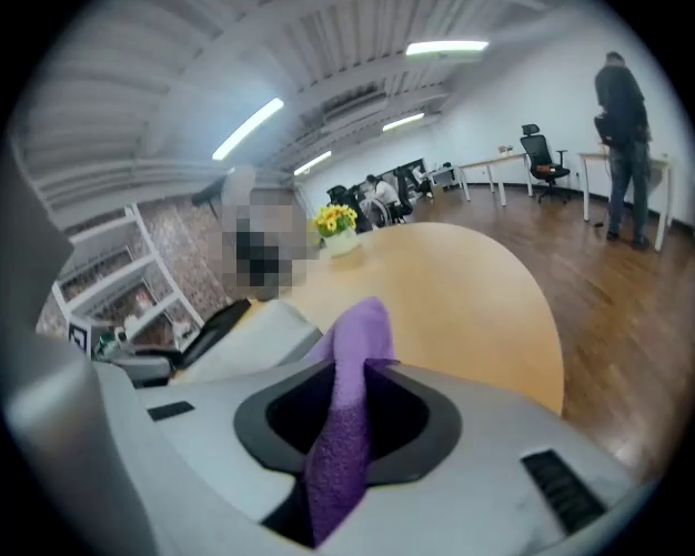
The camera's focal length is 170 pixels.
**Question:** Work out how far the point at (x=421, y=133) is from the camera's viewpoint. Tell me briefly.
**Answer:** Looking through the camera, the point at (x=421, y=133) is about 148.4 in away.

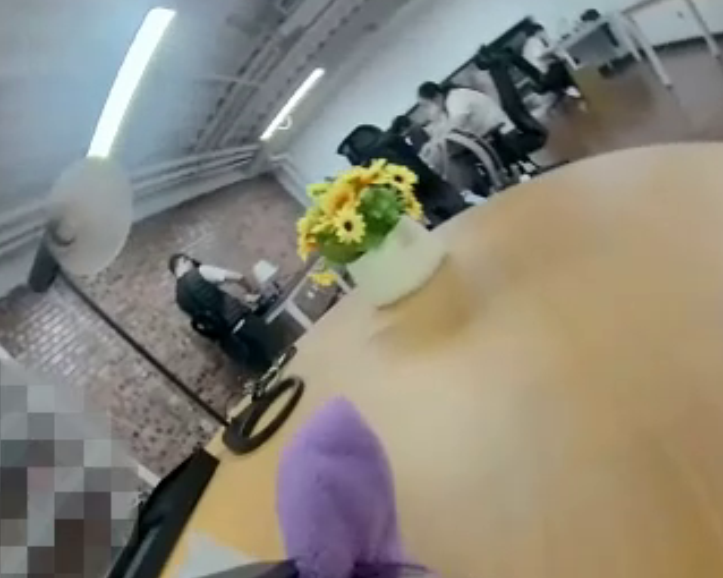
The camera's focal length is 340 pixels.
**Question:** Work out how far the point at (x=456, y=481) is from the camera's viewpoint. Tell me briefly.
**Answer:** Looking through the camera, the point at (x=456, y=481) is about 6.3 in away.

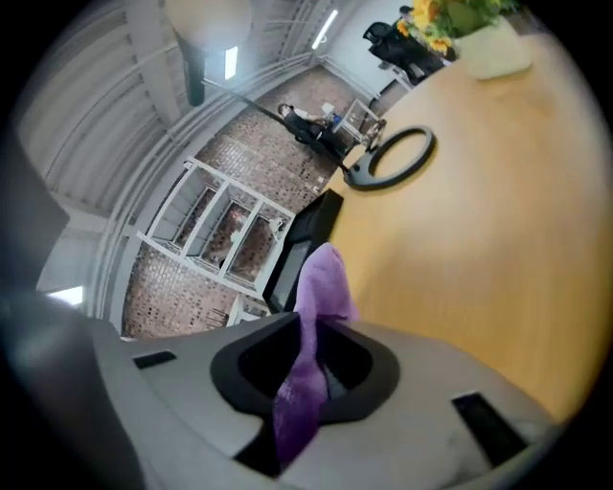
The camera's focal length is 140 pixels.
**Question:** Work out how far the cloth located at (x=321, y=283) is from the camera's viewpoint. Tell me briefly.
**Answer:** Looking through the camera, the cloth located at (x=321, y=283) is about 4.1 in away.

